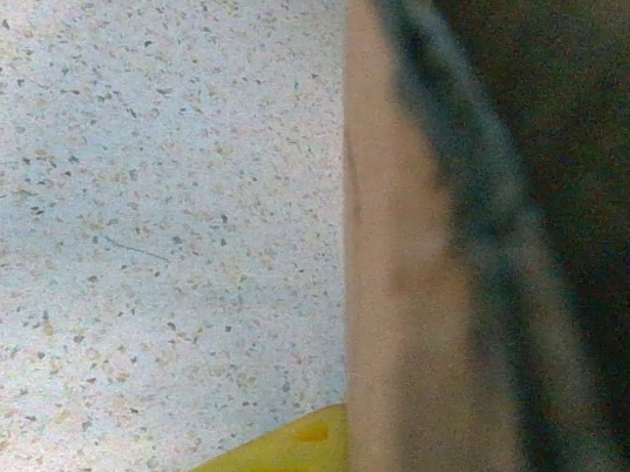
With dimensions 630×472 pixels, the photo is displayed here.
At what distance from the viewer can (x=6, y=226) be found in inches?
7.95

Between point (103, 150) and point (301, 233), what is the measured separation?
10.2cm

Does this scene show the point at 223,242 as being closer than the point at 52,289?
No

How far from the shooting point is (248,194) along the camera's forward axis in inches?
10.63

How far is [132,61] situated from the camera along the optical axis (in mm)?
255

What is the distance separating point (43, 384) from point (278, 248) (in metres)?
0.12

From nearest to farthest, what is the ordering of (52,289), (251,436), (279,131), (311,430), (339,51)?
1. (311,430)
2. (52,289)
3. (251,436)
4. (279,131)
5. (339,51)

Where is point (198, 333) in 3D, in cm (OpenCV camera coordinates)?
(-4.9, 4.2, 23.2)

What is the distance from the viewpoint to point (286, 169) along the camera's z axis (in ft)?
0.95

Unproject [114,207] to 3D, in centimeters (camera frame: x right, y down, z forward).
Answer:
(-8.2, -1.2, 22.8)

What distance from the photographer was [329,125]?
12.69 inches

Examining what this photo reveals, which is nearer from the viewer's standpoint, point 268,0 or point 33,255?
point 33,255

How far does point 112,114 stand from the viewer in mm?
240

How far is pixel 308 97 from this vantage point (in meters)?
0.32

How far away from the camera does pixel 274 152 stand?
289 mm

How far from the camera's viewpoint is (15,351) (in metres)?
0.19

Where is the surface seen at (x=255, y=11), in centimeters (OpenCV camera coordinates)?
(-3.4, -12.9, 31.3)

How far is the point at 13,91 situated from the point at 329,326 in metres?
0.17

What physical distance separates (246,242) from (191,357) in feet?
0.20

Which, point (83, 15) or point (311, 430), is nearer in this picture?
point (311, 430)

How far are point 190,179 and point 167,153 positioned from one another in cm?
1.5

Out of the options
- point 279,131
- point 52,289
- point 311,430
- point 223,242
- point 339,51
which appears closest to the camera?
point 311,430

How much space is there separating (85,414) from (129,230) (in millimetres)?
74
